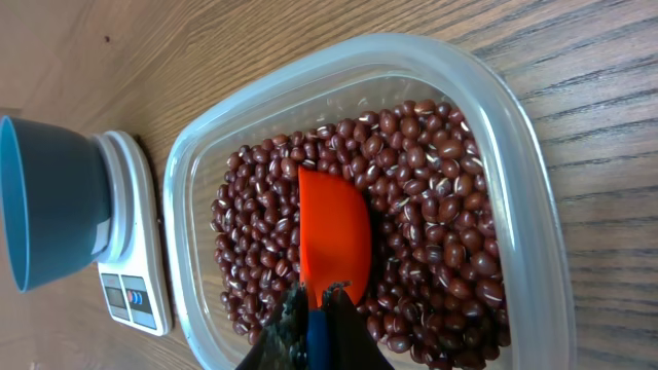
depth of pixel (x=426, y=341):
11 centimeters
depth of pixel (x=542, y=78):
12 centimeters
depth of pixel (x=637, y=317):
11 centimeters
depth of pixel (x=501, y=165):
7 centimeters
depth of pixel (x=380, y=135):
13 centimeters
depth of pixel (x=583, y=64):
11 centimeters
pixel (x=170, y=54) distance to camera:
31 centimeters
distance from pixel (x=637, y=317) to pixel (x=542, y=78):
9 centimeters
